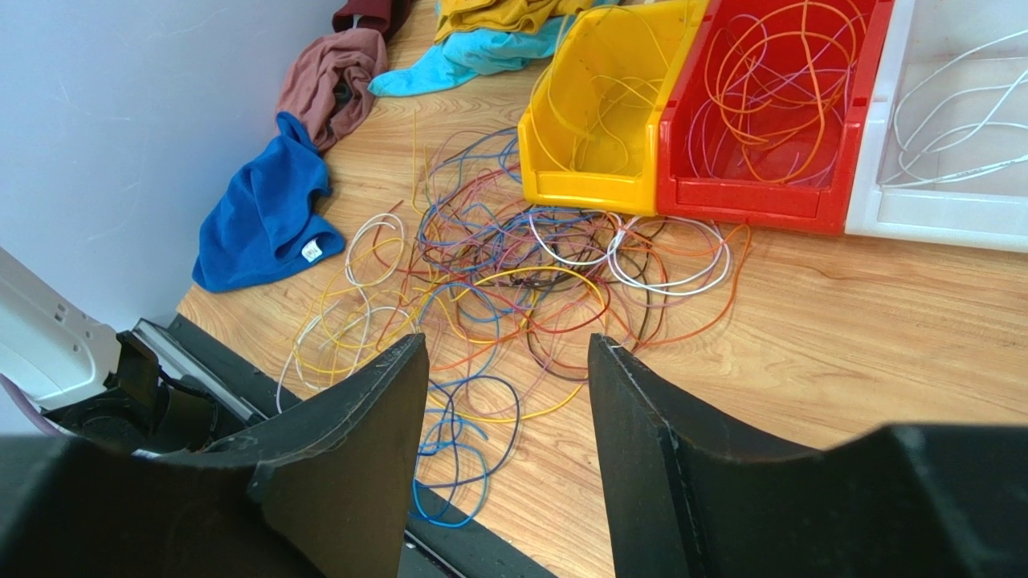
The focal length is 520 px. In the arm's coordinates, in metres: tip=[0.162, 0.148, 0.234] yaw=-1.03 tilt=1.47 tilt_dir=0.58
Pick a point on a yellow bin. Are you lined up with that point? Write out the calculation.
Yellow bin: at (590, 119)
Going straight down, the gripper lands at: (672, 494)
Offset right in the image: about -0.013 m
Offset up in the image: about 0.334 m
Image right, in the arm's axes = (cos(yaw), sin(yaw)) = (cos(-1.03), sin(-1.03)) = (0.515, -0.857)
Image up, in the arm's axes = (-sin(yaw), cos(yaw)) = (0.857, 0.515)
Move = offset right * image right + offset up * image up = -0.013 * (0.515, -0.857) + 0.334 * (0.857, 0.515) = (0.280, 0.183) m
Target = tip + move = (0.162, 0.148) + (0.280, 0.183) = (0.442, 0.331) m
Distance to move = sqrt(0.280^2 + 0.183^2) = 0.334 m
Lined up (within 0.02 m)? 0.334 >= 0.02, so no
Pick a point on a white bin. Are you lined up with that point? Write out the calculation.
White bin: at (968, 211)
Going straight down, the gripper lands at: (672, 494)
Offset right in the image: about 0.189 m
Offset up in the image: about 0.117 m
Image right, in the arm's axes = (cos(yaw), sin(yaw)) = (cos(-1.03), sin(-1.03)) = (0.515, -0.857)
Image up, in the arm's axes = (-sin(yaw), cos(yaw)) = (0.857, 0.515)
Move = offset right * image right + offset up * image up = 0.189 * (0.515, -0.857) + 0.117 * (0.857, 0.515) = (0.198, -0.102) m
Target = tip + move = (0.162, 0.148) + (0.198, -0.102) = (0.360, 0.046) m
Distance to move = sqrt(0.198^2 + (-0.102)^2) = 0.223 m
Lined up (within 0.02 m)? 0.223 >= 0.02, so no
